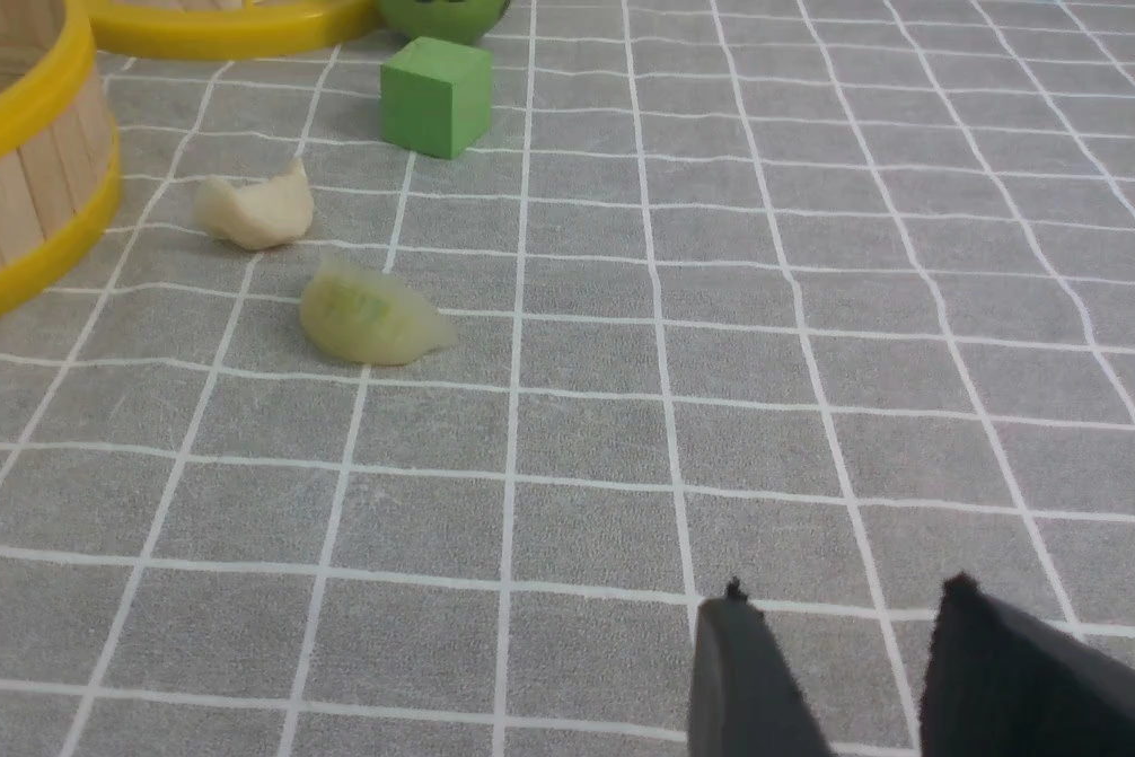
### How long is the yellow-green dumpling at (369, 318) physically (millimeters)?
54 mm

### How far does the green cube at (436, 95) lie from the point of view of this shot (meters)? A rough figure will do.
0.43 m

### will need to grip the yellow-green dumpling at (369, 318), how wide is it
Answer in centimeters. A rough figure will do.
3 cm

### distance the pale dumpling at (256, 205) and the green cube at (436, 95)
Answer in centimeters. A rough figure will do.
10 cm

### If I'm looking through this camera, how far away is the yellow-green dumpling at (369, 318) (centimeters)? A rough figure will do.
33 cm

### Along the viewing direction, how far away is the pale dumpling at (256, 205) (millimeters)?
372 mm

